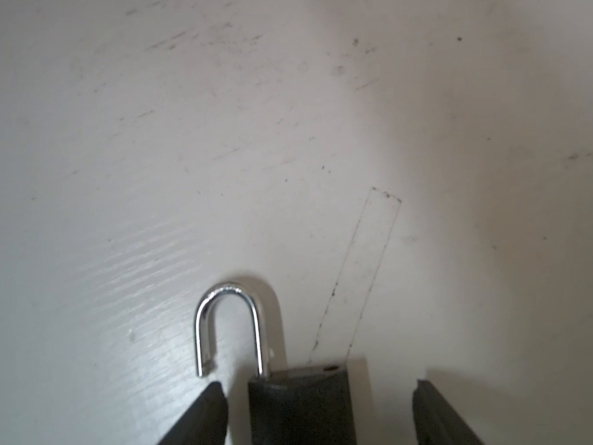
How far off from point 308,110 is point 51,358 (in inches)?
5.02

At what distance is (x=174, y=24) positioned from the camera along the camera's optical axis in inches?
5.27

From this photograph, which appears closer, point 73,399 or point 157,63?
point 73,399

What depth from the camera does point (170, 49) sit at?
0.432 ft

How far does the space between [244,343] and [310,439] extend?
0.035 m

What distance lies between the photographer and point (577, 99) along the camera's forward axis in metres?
0.106

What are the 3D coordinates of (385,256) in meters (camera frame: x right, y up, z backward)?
(0.033, -0.011, -0.105)

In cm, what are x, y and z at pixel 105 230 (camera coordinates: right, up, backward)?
(-7.2, -0.3, -12.0)

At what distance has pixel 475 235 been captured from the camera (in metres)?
0.102

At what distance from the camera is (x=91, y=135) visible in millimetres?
128

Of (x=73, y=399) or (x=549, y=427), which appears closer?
(x=549, y=427)

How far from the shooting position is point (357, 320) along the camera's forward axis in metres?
0.102

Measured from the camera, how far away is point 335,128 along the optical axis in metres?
0.116

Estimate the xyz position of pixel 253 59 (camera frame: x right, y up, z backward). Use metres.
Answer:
(-0.017, 0.063, -0.126)

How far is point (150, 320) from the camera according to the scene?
0.365ft

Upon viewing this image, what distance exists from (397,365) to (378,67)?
10.6 centimetres

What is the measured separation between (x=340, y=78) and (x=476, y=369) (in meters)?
0.112

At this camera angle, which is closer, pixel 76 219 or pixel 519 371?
pixel 519 371

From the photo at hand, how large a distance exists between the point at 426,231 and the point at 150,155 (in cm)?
11.0

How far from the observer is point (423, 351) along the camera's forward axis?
0.097 metres

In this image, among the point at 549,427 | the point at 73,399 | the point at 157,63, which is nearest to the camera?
the point at 549,427

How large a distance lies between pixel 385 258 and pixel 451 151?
0.046 metres

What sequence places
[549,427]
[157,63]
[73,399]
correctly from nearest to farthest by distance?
[549,427], [73,399], [157,63]
